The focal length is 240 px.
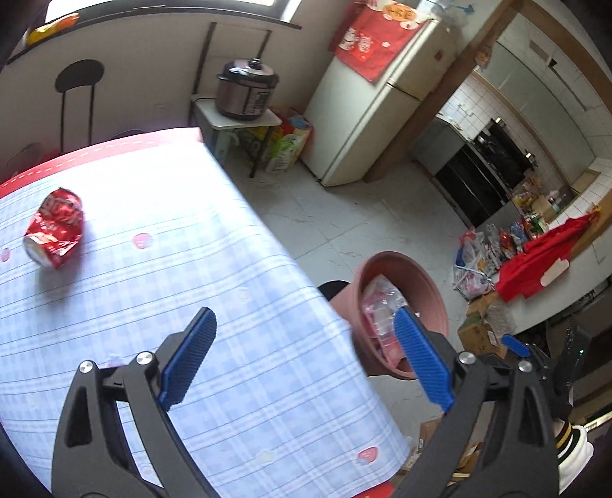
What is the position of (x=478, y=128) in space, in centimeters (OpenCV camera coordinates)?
(242.7, -165.6, 233.7)

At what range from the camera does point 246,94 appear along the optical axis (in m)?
0.840

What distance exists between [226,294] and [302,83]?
1.630 m

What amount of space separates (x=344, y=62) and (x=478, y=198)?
237.0 centimetres

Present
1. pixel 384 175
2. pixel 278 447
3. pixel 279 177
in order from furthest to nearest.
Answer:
pixel 384 175, pixel 279 177, pixel 278 447

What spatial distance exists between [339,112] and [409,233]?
43.75 inches

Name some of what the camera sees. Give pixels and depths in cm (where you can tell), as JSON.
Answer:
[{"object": "checked tablecloth", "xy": [230, 291], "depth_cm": 25.8}, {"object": "crushed red can", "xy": [54, 234]}]

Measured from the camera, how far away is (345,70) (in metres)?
1.121

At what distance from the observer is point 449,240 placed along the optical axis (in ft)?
7.007

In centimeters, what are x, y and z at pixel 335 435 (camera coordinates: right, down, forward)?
(3.2, 21.0, 19.8)

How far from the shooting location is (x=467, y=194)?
8.052 feet

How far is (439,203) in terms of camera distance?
2492 millimetres

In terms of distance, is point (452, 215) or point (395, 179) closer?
point (395, 179)

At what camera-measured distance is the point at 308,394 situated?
0.218 metres

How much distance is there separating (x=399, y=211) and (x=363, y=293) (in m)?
1.710

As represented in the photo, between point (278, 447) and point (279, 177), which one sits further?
point (279, 177)

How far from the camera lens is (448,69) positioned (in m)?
1.030

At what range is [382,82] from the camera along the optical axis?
100.7 cm
